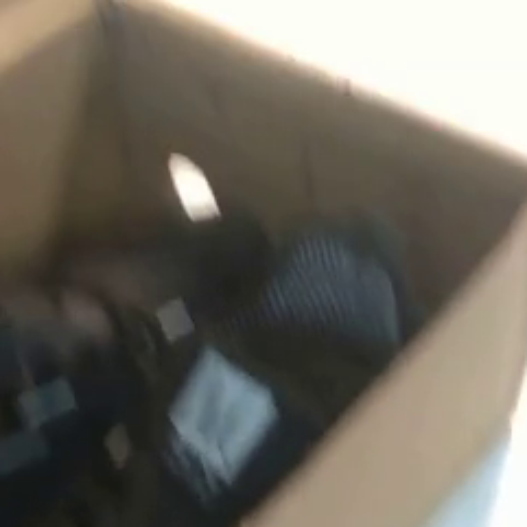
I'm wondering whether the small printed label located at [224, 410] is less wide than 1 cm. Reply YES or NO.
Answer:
NO.
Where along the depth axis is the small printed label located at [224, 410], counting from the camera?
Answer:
39.5 cm.
